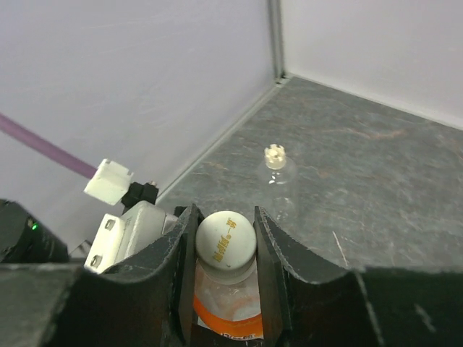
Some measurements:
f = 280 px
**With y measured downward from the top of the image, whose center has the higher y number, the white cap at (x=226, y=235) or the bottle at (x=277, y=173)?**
the white cap

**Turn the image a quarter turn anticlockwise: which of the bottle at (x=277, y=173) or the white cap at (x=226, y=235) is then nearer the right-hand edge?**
the white cap

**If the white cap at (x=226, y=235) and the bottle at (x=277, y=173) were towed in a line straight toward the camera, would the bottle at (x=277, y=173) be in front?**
no

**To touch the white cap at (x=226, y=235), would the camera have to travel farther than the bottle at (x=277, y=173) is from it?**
no

